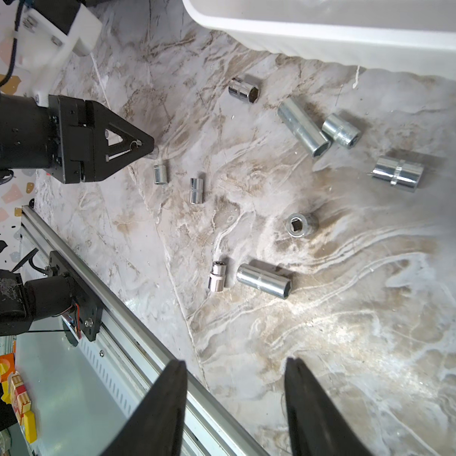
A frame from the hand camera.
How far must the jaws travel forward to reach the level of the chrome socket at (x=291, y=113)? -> 15.0 centimetres.
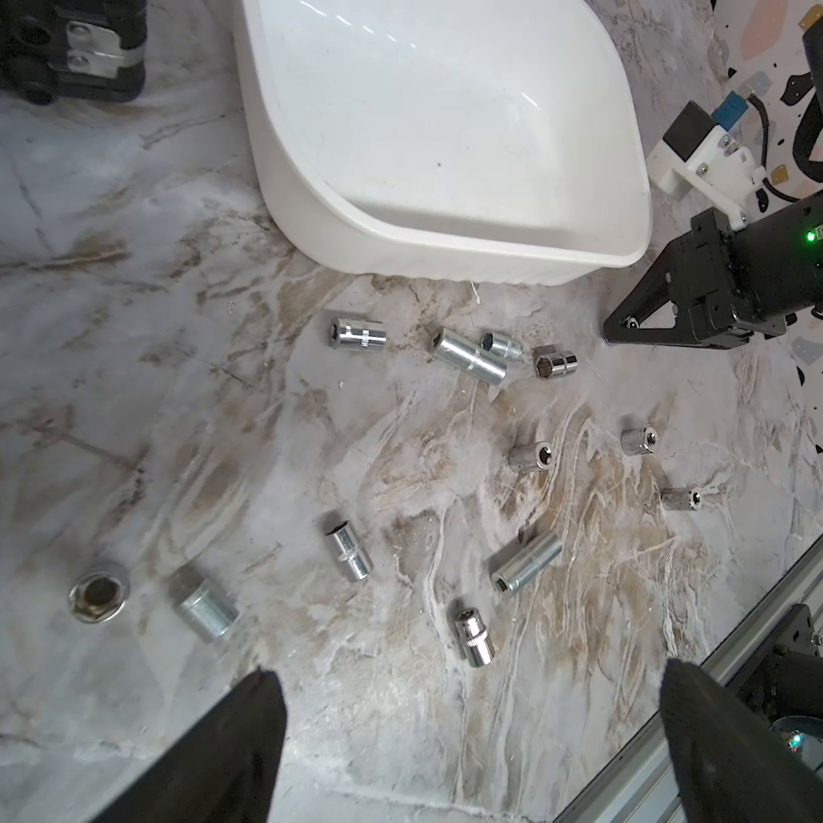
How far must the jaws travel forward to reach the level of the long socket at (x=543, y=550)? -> 15.7 centimetres.
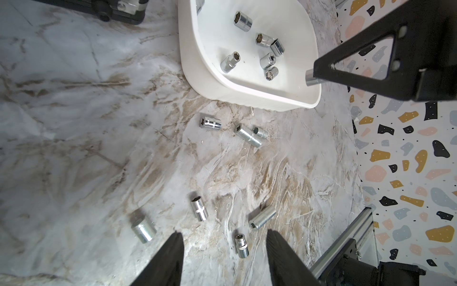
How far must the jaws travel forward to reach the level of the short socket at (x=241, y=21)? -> 24.4 centimetres.
